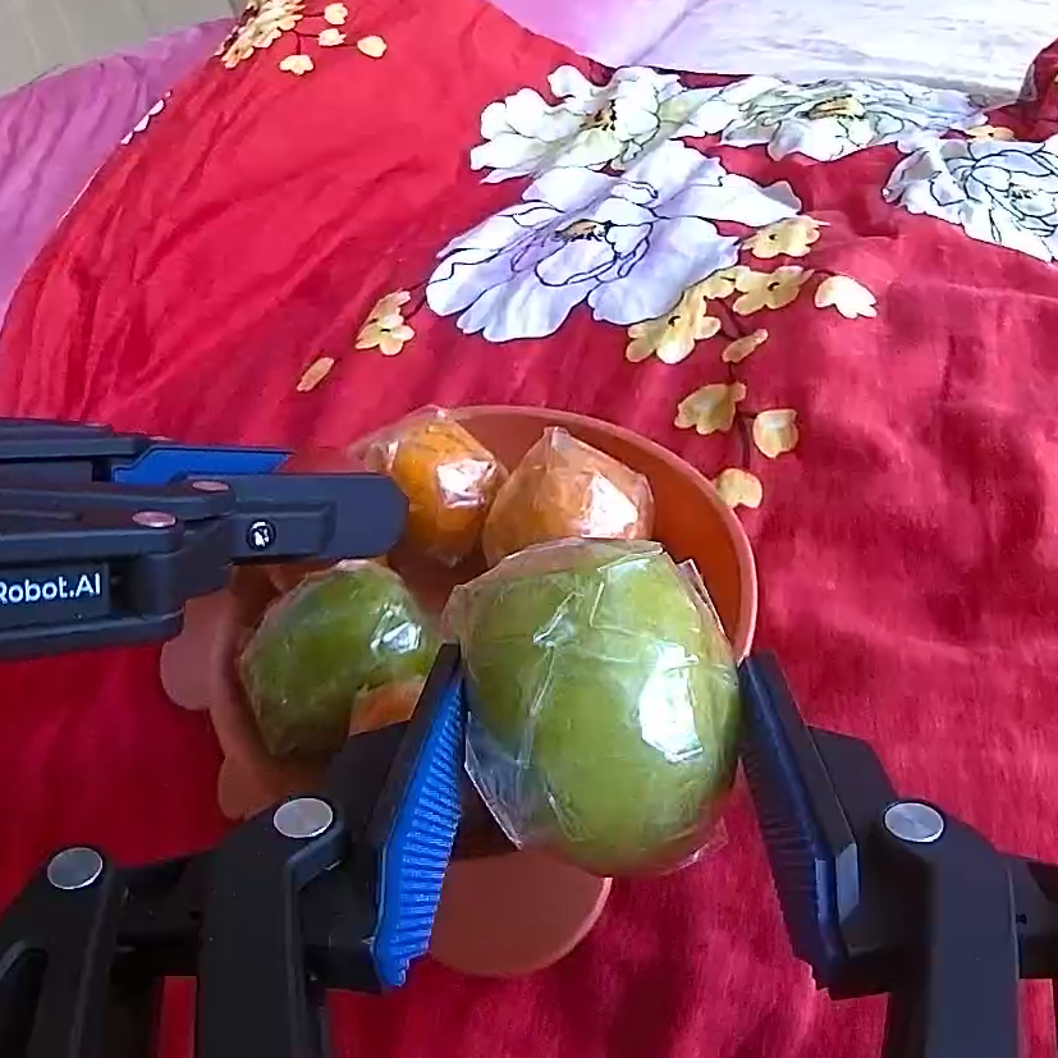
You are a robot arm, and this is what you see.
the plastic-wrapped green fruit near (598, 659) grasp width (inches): 1.4
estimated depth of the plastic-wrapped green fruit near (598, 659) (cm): 9.9
